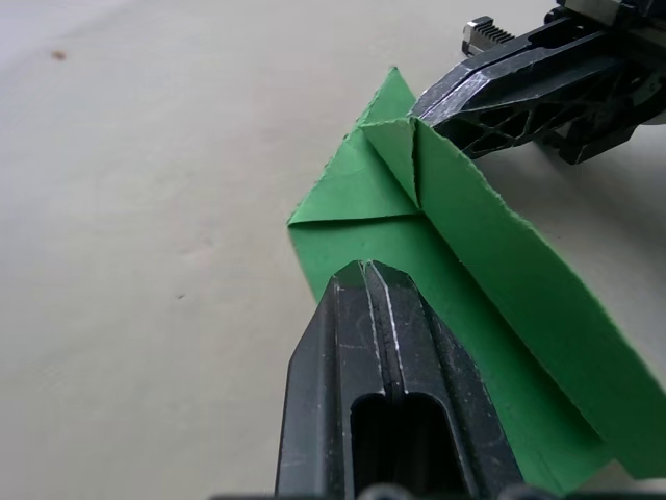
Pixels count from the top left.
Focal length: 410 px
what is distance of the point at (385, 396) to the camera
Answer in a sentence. From the viewpoint of this photo, the point at (385, 396) is 5.9 centimetres away.
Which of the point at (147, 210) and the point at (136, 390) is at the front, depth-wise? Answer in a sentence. Looking at the point at (147, 210) and the point at (136, 390), the camera sits closer to the point at (136, 390).
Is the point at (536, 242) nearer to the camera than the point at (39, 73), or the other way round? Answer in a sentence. Of the point at (39, 73) and the point at (536, 242), the shallower in depth is the point at (536, 242).
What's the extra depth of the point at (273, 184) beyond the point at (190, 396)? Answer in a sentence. Along the optical axis, the point at (273, 184) lies beyond the point at (190, 396) by 3.7 centimetres.
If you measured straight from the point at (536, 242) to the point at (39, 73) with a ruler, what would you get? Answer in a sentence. The 3D distance between the point at (536, 242) and the point at (39, 73) comes to 15.7 centimetres.
